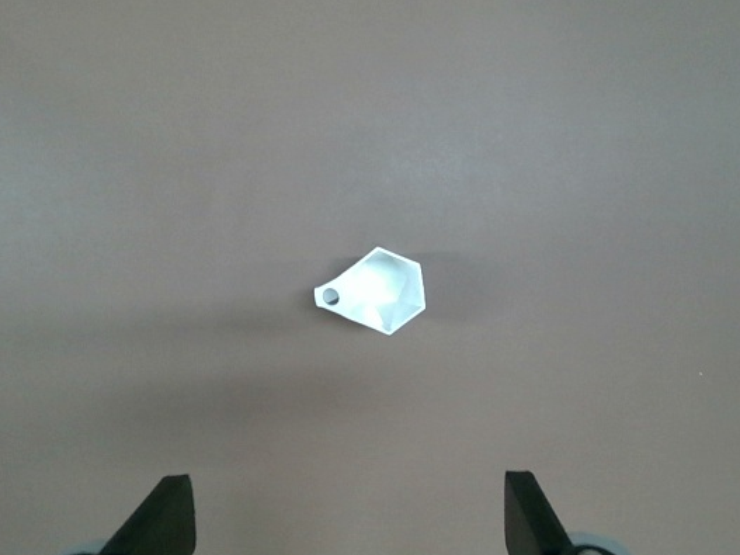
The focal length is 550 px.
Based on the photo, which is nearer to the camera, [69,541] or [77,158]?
[77,158]

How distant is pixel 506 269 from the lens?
2.061 ft

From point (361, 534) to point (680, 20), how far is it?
2.316 ft

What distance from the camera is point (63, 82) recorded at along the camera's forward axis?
0.612 meters

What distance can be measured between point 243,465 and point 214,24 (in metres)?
0.509

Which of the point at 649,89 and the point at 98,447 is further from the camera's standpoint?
the point at 98,447

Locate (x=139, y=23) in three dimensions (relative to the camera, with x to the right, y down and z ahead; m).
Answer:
(-0.253, -0.279, 0.604)

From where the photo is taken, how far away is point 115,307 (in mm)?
638

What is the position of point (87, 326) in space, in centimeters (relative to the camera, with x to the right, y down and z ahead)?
(-33.0, 5.8, 64.1)

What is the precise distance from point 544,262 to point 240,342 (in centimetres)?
36.6

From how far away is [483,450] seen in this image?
2.138 ft

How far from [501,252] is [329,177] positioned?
8.49 inches

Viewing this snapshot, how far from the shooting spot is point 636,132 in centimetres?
60.9

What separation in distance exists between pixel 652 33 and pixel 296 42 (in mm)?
396

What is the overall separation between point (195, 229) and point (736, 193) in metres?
0.626

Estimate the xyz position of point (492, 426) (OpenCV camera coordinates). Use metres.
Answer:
(0.148, 0.180, 0.649)

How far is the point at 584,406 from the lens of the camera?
0.644 metres

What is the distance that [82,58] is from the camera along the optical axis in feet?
1.999

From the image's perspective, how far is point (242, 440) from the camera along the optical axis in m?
0.654

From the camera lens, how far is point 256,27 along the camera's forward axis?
1.978ft

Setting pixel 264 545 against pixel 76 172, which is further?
pixel 264 545
